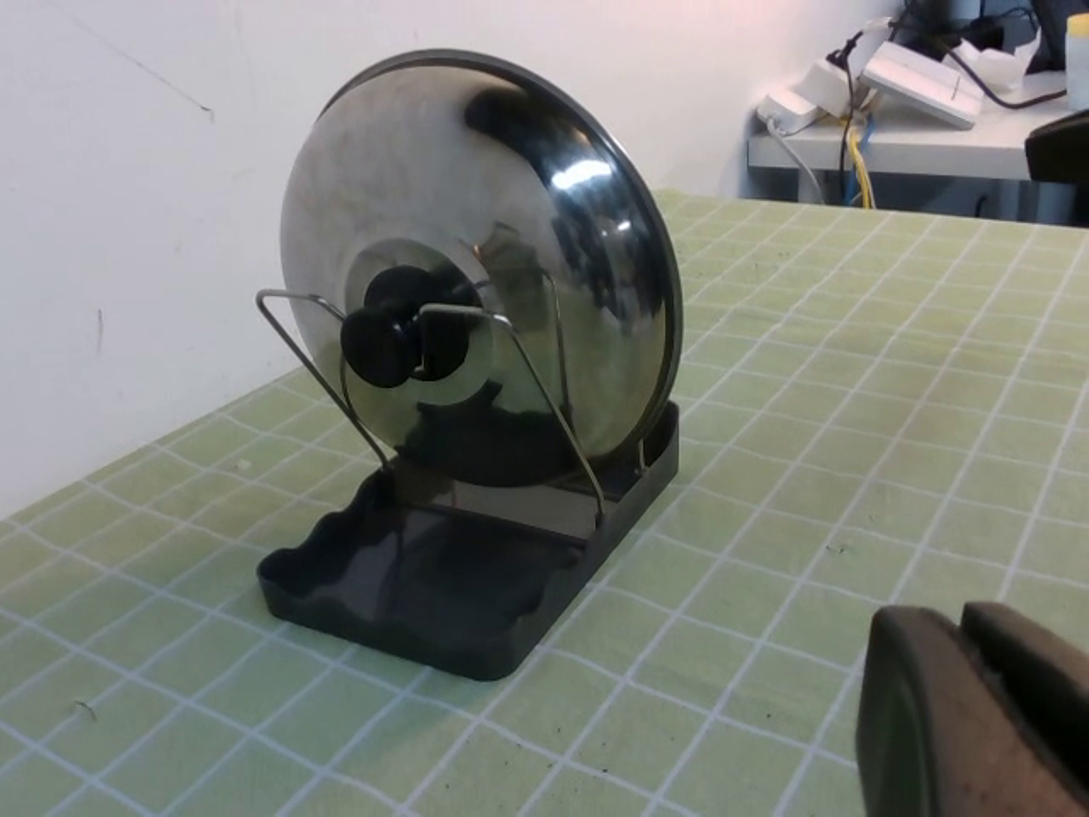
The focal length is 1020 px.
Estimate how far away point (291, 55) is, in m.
0.706
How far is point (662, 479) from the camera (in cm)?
56.6
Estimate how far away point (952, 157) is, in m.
1.148
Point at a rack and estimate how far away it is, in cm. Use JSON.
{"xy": [427, 571], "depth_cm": 51.3}
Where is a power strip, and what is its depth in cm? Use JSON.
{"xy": [885, 77], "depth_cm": 123.0}
